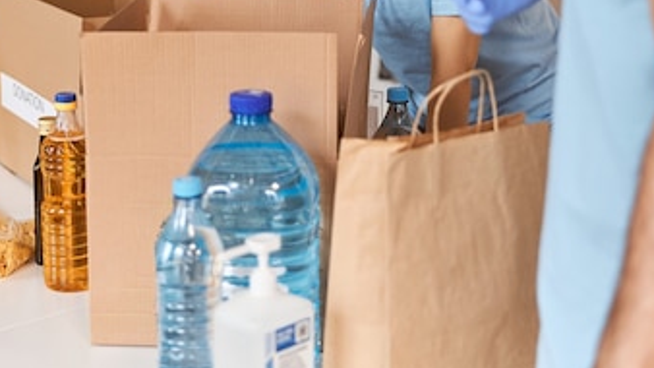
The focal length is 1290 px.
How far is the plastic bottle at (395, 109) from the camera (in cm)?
163.2
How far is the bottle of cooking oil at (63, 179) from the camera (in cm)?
158.1
